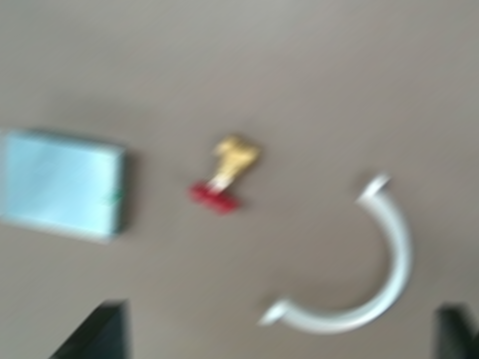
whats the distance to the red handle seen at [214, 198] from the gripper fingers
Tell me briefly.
From the fingertips, the distance to the red handle seen at [214, 198] comes to 37.7 centimeters.
